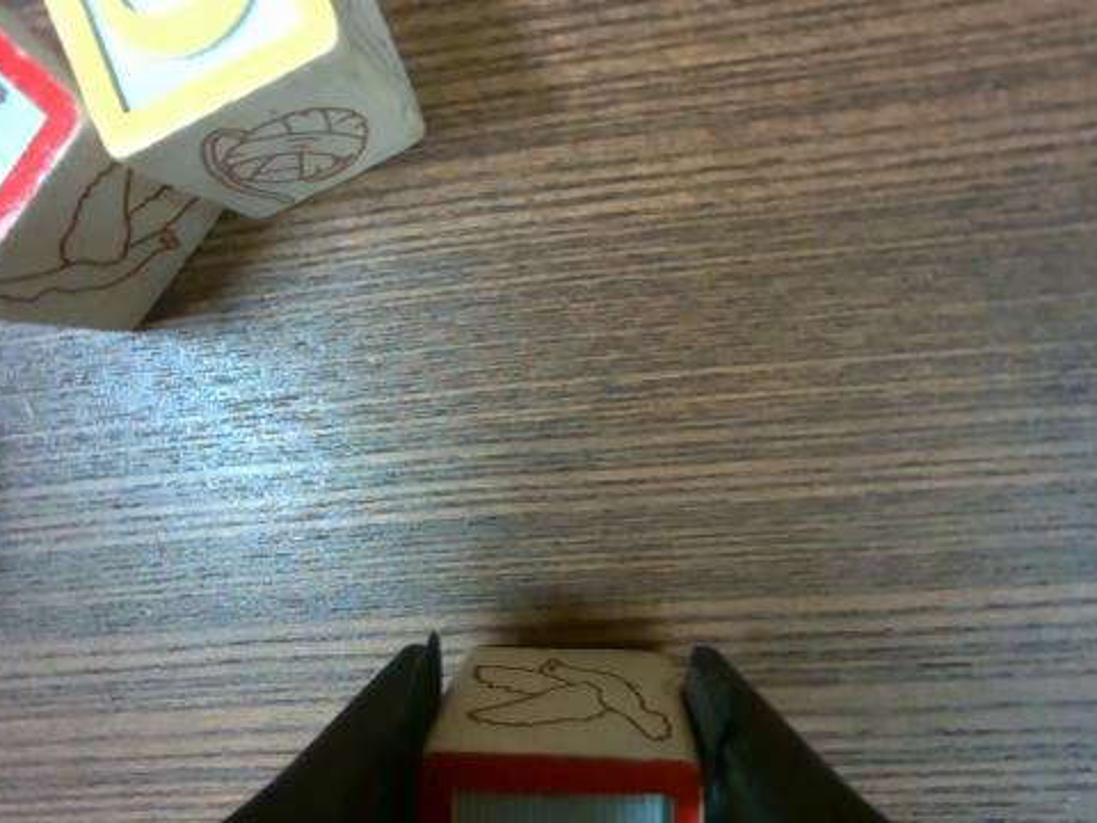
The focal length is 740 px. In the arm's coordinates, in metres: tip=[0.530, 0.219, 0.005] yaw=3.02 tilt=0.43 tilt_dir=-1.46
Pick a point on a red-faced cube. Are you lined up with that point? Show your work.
Red-faced cube: pixel (28, 236)
Spot straight below the gripper: (560, 681)
Gap right in the picture ≈ -0.060 m
Gap up in the picture ≈ 0.054 m
Picture right, in the arm's axes = (cos(yaw), sin(yaw)) = (cos(3.02), sin(3.02)) = (-0.993, 0.121)
Picture up, in the arm's axes = (-sin(yaw), cos(yaw)) = (-0.121, -0.993)
Move = gap right · picture right + gap up · picture up = -0.060 · (-0.993, 0.121) + 0.054 · (-0.121, -0.993) = (0.053, -0.061) m
New position = tip + move = (0.530, 0.219) + (0.053, -0.061) = (0.583, 0.158) m
Length of the move = √(0.053² + (-0.061)²) = 0.081 m
Lined up (within 0.02 m)? 0.081 ≥ 0.02, so no
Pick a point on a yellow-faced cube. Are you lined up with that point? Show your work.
Yellow-faced cube: pixel (252, 101)
Spot straight below the gripper: (560, 681)
Gap right in the picture ≈ -0.032 m
Gap up in the picture ≈ 0.068 m
Picture right, in the arm's axes = (cos(yaw), sin(yaw)) = (cos(3.02), sin(3.02)) = (-0.993, 0.121)
Picture up, in the arm's axes = (-sin(yaw), cos(yaw)) = (-0.121, -0.993)
Move = gap right · picture right + gap up · picture up = -0.032 · (-0.993, 0.121) + 0.068 · (-0.121, -0.993) = (0.024, -0.071) m
New position = tip + move = (0.530, 0.219) + (0.024, -0.071) = (0.554, 0.148) m
Length of the move = √(0.024² + (-0.071)²) = 0.075 m
Lined up (within 0.02 m)? 0.075 ≥ 0.02, so no
